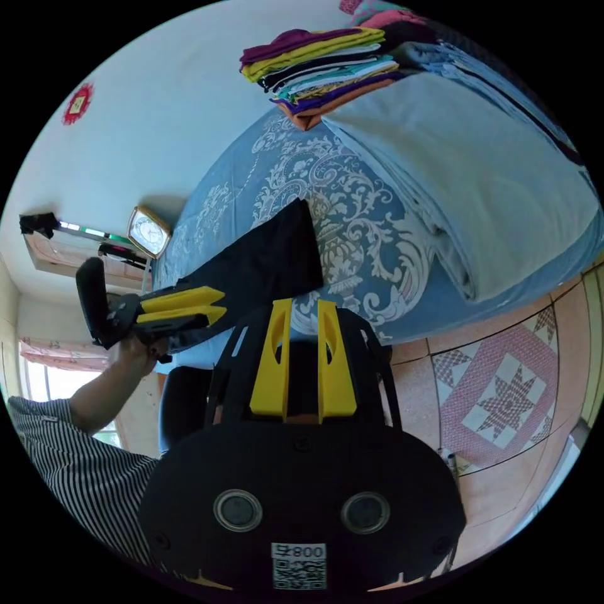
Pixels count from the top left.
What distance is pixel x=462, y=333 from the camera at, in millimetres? 601
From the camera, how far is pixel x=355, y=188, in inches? 10.5
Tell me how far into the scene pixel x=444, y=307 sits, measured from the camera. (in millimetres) 194
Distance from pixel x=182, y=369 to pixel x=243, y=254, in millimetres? 572
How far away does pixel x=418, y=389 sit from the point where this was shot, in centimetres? 69.2
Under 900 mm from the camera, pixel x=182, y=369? Yes
